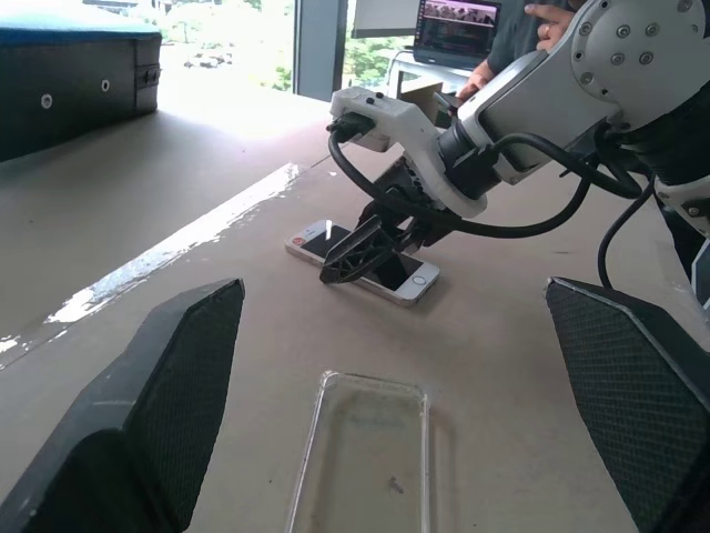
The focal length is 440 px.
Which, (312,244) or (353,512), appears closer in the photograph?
(353,512)

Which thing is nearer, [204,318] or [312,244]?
[204,318]

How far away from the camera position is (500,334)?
0.910 feet

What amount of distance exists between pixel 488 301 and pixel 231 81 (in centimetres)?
59.8

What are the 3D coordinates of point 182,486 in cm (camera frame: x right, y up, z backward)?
(-2.7, -3.4, -6.8)

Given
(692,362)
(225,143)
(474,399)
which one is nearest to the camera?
(692,362)

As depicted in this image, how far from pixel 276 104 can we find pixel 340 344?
0.480m

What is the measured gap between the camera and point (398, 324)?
27.7 centimetres

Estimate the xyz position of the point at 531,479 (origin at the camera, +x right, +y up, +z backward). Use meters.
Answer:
(0.080, -0.096, -0.196)

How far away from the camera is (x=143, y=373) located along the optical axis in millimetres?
61

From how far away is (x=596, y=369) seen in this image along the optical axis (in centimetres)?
8.0

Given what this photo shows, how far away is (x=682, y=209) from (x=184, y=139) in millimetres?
463

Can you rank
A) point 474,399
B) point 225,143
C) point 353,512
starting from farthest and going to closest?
point 225,143
point 474,399
point 353,512

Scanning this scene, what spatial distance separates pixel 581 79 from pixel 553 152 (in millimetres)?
35

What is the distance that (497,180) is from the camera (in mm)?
245

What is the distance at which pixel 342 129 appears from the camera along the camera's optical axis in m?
0.243

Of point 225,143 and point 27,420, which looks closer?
point 27,420

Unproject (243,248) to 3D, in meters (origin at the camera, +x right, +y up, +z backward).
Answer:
(-0.083, 0.015, -0.323)

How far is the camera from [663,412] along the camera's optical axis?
6.2 centimetres

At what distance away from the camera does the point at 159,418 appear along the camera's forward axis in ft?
0.198

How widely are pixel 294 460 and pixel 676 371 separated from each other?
16.5 cm

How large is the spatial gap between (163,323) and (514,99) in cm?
20.7

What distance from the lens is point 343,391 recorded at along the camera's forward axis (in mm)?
227
